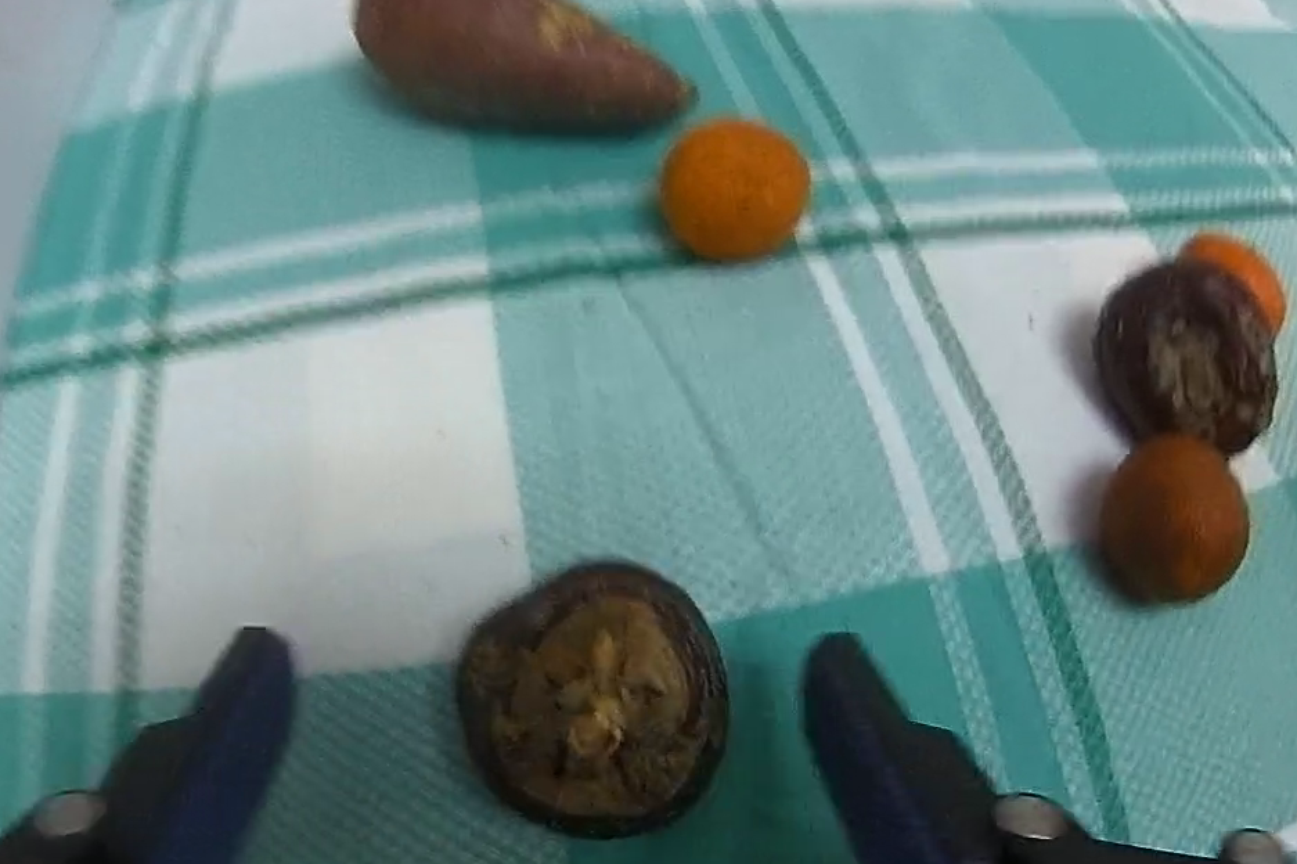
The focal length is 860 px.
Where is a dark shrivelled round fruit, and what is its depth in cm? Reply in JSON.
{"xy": [593, 697], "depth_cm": 11.3}
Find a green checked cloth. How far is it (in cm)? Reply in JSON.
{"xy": [903, 57], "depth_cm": 21.8}
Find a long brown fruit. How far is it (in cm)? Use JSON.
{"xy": [514, 50], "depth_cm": 18.6}
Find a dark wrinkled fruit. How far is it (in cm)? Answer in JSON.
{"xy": [1181, 360], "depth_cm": 13.7}
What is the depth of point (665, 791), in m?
0.112
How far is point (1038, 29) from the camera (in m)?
0.225
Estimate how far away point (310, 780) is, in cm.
13.2
